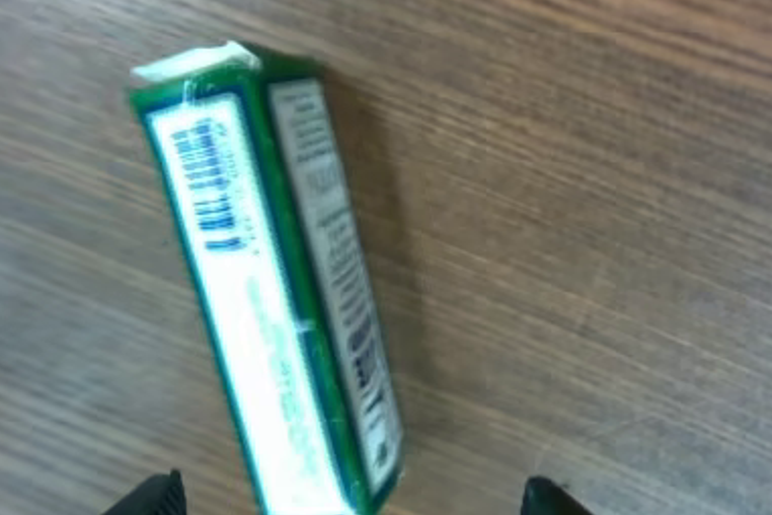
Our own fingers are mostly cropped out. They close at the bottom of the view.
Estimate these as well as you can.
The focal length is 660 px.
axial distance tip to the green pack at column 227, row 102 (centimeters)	4.1
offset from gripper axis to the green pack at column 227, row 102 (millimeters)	left: 21 / up: 50
